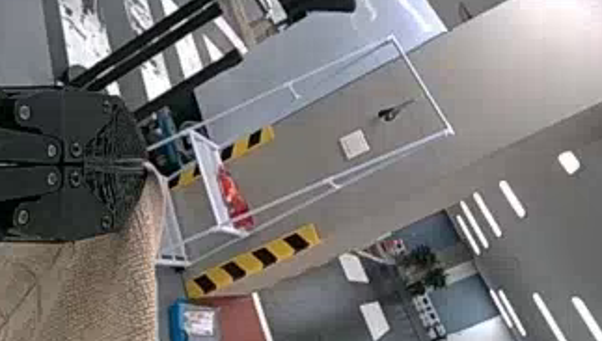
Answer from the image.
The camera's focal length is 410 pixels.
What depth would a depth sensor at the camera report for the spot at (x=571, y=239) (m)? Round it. Approx. 4.5 m
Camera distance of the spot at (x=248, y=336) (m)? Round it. Approx. 2.6 m
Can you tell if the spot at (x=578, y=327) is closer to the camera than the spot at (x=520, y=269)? Yes
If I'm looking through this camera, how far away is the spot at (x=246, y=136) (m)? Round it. Approx. 2.3 m
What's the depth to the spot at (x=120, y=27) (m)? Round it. Approx. 3.0 m
